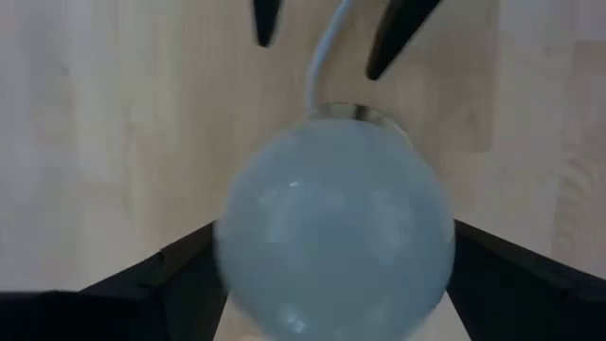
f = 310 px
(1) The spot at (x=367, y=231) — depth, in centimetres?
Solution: Around 7.3 cm.
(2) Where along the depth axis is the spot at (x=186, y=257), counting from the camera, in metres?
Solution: Around 0.071 m.
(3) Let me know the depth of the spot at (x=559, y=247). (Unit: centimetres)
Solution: Around 19.8 cm.
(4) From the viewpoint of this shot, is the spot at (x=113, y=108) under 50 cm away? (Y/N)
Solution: Y.
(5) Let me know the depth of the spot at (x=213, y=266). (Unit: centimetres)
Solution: Around 8.2 cm.
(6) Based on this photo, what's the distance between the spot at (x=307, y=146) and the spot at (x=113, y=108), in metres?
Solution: Around 0.210 m.
